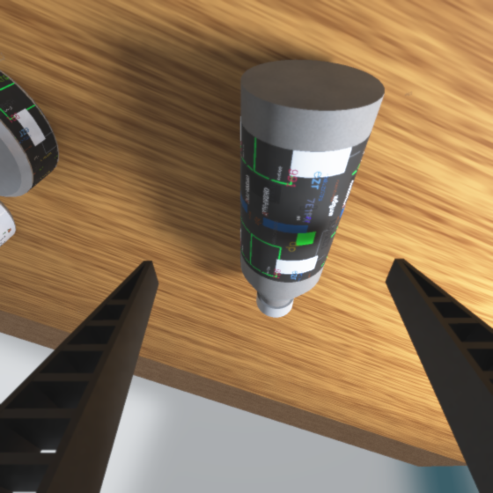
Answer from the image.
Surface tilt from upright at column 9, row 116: 0 deg
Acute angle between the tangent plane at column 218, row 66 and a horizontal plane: 0 deg
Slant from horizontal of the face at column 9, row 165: 0 deg
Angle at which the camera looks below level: 41 deg
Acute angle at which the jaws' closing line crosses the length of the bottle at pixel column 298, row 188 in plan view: 88 deg
